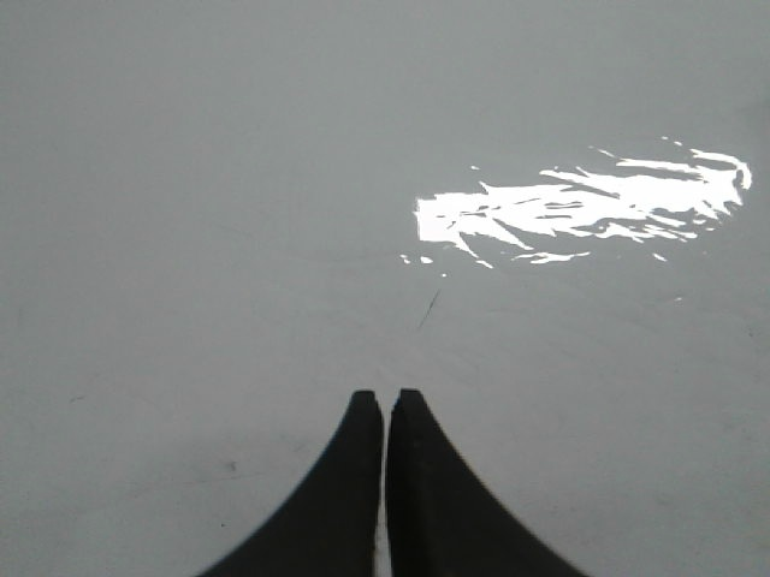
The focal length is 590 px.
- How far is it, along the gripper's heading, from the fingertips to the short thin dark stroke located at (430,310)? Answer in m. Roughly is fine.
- 0.10 m
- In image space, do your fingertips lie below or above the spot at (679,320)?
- below
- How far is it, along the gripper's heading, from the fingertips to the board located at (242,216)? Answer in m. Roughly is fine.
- 0.13 m
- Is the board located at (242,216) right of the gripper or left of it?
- left
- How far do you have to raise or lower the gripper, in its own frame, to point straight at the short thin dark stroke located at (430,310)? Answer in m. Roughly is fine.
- down: 0.02 m
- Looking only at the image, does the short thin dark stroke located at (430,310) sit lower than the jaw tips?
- no
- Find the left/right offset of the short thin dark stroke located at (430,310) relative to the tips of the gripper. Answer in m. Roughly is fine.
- right: 0.02 m
